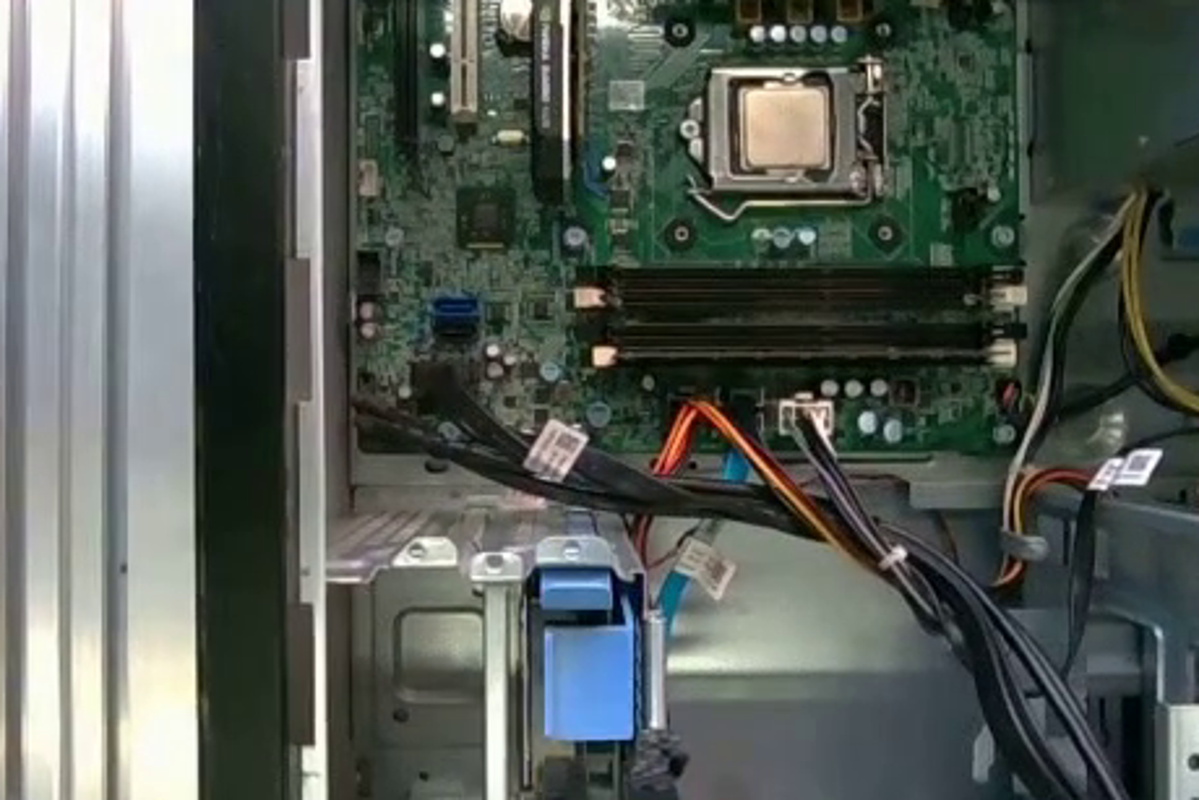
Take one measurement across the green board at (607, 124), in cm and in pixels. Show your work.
Physical size: about 24.2 cm
Edges: (359, 119), (1018, 133)
Size in the image = sqrt((1018 - 359)^2 + (133 - 119)^2) = 659 px
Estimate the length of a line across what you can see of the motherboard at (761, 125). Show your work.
Physical size: about 24.3 cm
Edges: (355, 125), (1017, 125)
Size in the image = 1017 - 355 = 662 px
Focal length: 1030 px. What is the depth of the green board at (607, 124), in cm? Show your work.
Distance = focal length * physical size / size in the image = 1030 * 24.2 / 659 = 37.8 cm
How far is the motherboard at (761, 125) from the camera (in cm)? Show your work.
Distance = focal length * physical size / size in the image = 1030 * 24.3 / 662 = 37.8 cm
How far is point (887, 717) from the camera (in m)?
0.40
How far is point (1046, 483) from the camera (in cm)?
35.3
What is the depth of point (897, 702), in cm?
39.5
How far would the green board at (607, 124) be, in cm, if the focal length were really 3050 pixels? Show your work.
Distance = focal length * physical size / size in the image = 3050 * 24.2 / 659 = 112.0 cm
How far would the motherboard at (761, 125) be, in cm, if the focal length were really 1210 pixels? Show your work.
Distance = focal length * physical size / size in the image = 1210 * 24.3 / 662 = 44.4 cm
